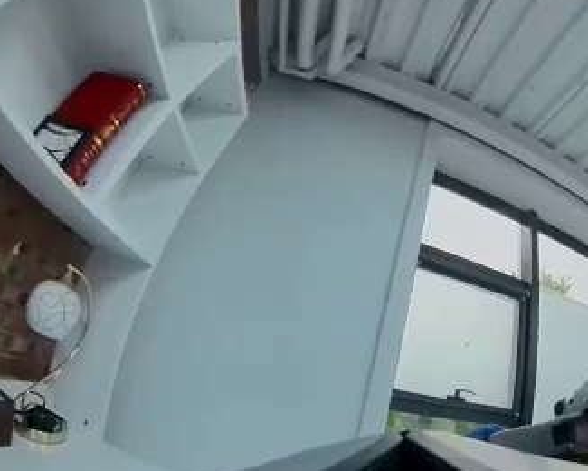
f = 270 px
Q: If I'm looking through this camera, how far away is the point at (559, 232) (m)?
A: Somewhere near 1.645 m.
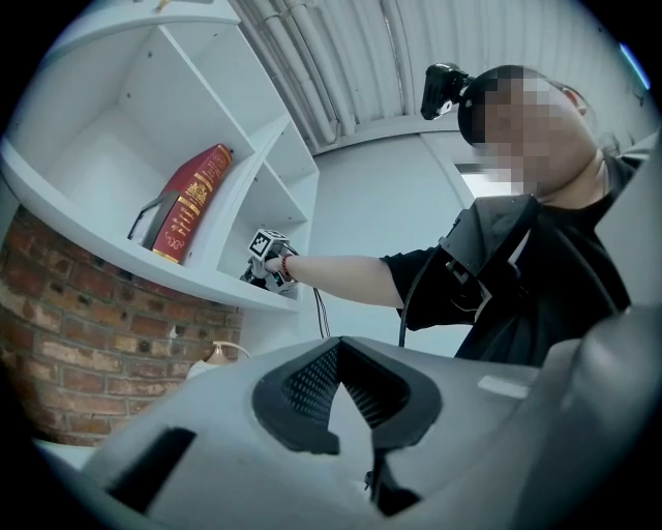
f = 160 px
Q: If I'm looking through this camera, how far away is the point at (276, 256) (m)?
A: Somewhere near 0.415 m.
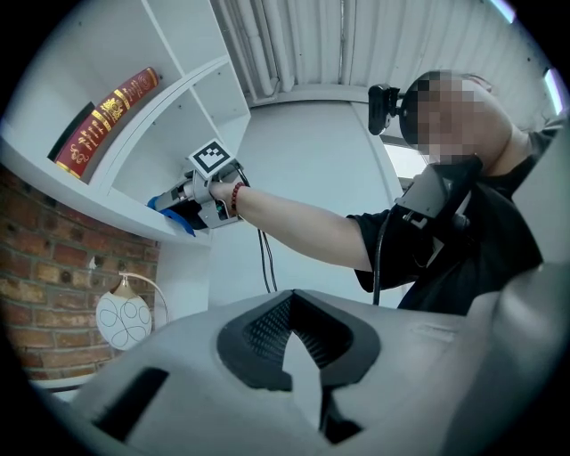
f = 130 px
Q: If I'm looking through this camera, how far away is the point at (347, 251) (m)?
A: Somewhere near 0.226 m.
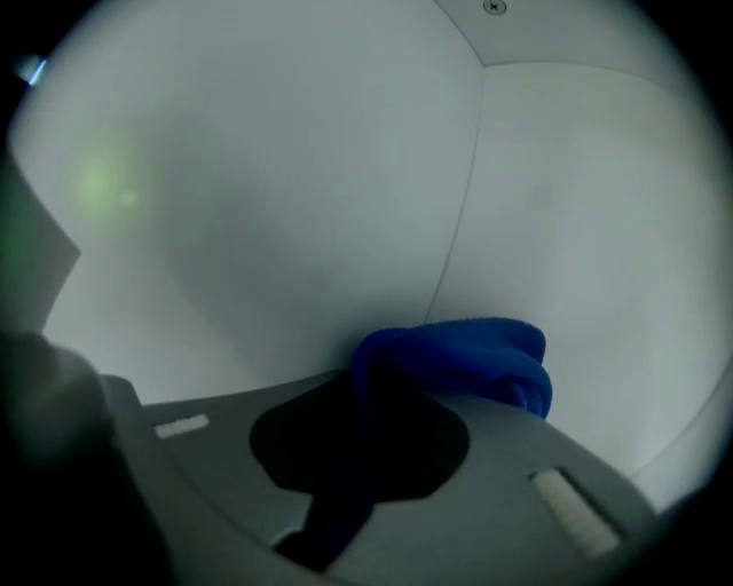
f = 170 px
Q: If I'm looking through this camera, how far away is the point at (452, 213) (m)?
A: Somewhere near 0.115 m.
